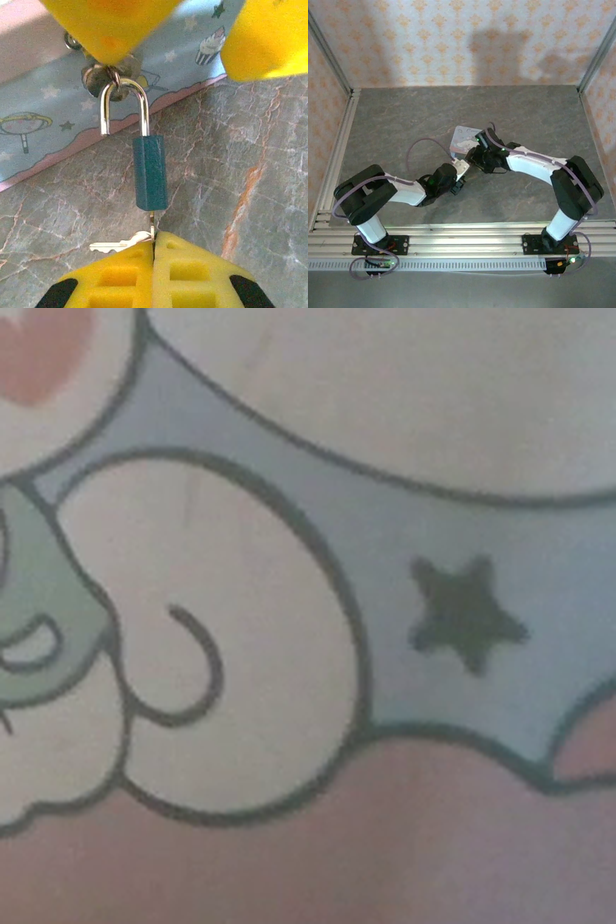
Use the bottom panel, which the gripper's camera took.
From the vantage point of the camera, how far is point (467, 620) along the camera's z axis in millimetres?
58

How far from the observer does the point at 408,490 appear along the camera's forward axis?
0.188 ft

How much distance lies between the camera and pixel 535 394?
0.05 metres

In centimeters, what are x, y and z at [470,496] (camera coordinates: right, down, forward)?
(0.8, -0.6, 5.6)

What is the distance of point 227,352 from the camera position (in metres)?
0.06

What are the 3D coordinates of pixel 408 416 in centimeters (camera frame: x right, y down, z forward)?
(0.5, -1.0, 5.6)

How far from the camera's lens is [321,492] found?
59 mm

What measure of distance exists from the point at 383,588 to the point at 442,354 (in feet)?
0.04

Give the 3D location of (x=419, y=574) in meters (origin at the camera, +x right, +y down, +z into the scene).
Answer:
(0.006, -0.002, 0.058)

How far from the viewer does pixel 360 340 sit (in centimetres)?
5.6

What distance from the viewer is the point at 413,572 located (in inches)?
2.30

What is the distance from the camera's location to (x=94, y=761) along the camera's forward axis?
71mm

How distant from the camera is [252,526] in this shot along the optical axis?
0.06 metres
